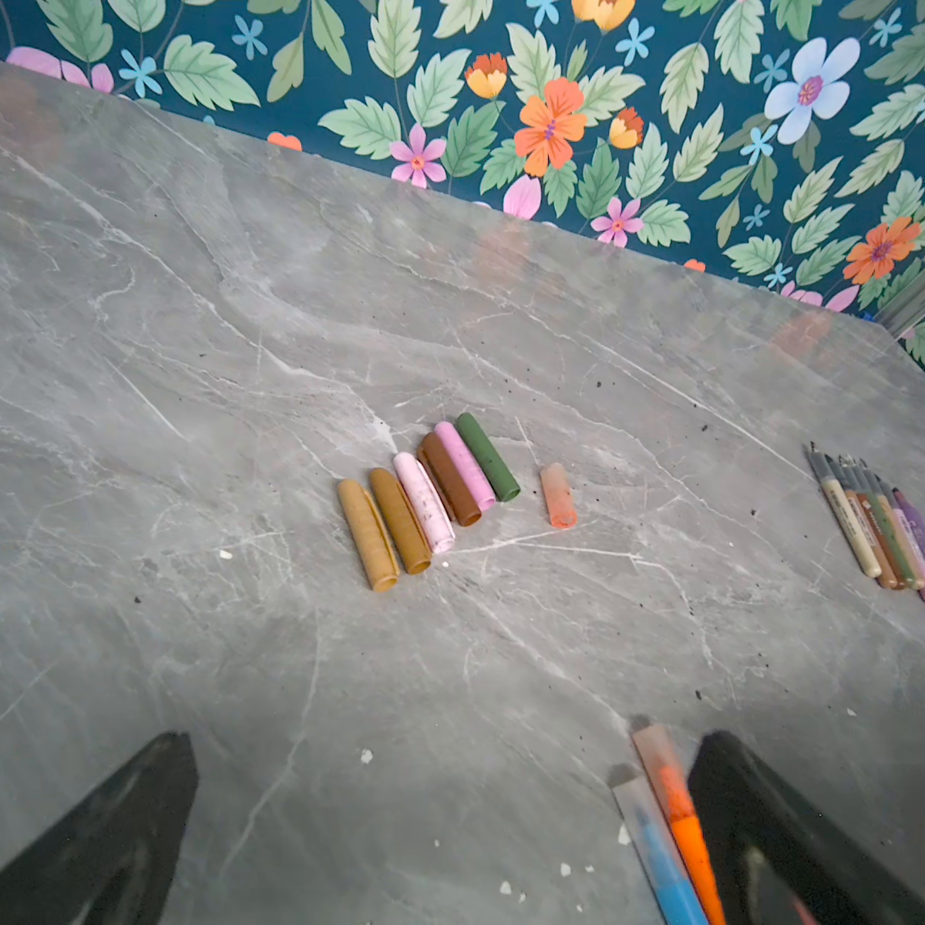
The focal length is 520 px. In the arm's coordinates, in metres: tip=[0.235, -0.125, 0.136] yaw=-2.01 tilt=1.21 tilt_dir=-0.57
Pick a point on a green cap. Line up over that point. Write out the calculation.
Green cap: pixel (470, 432)
Spot straight below the gripper: (328, 863)
Error right in the image: about 0.055 m
Error up in the image: about 0.201 m
Image right, in the arm's axes = (cos(yaw), sin(yaw)) = (cos(-2.01), sin(-2.01)) = (-0.425, -0.905)
Image up, in the arm's axes = (-sin(yaw), cos(yaw)) = (0.905, -0.425)
Move = error right * image right + error up * image up = 0.055 * (-0.425, -0.905) + 0.201 * (0.905, -0.425) = (0.159, -0.135) m
New position = tip + move = (0.235, -0.125) + (0.159, -0.135) = (0.394, -0.260) m
Length of the move = sqrt(0.159^2 + (-0.135)^2) = 0.209 m
Lined up before the move (within 0.02 m)? 0.209 >= 0.02, so no
